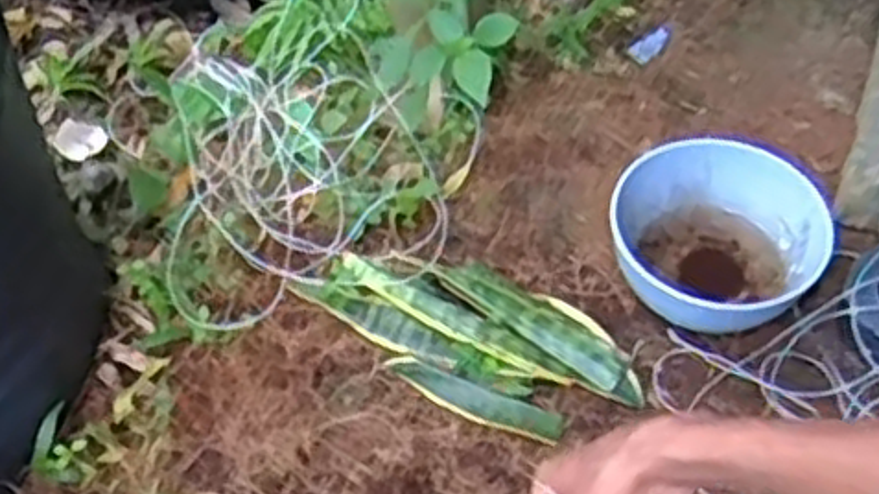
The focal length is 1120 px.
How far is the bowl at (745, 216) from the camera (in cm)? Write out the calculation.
Endpoints: (610, 235), (836, 235)
Physical span: about 15.9 cm
Span in pixels = 836 - 610 = 226 px
Depth = focal length * physical span / span in pixels = 1120 * 15.9 / 226 = 78.8 cm
